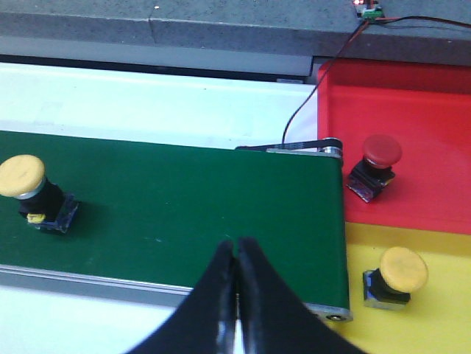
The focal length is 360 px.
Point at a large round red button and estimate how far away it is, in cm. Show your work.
Location: (381, 149)
Endpoints: (368, 137), (394, 163)
Size in the image = sqrt((394 - 368)**2 + (163 - 137)**2) = 37 px
True size ~ 3.7 cm
Distance = focal length * true size / size in the image = 360 * 3.7 / 37 = 36.0 cm
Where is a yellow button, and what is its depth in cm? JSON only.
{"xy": [22, 172], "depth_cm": 29.4}
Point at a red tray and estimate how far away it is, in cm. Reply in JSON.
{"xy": [417, 103], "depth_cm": 50.1}
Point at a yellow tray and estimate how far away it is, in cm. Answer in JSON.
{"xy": [434, 324], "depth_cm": 33.9}
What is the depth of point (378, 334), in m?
0.335
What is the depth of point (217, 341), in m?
0.063
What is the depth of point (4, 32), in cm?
53.5
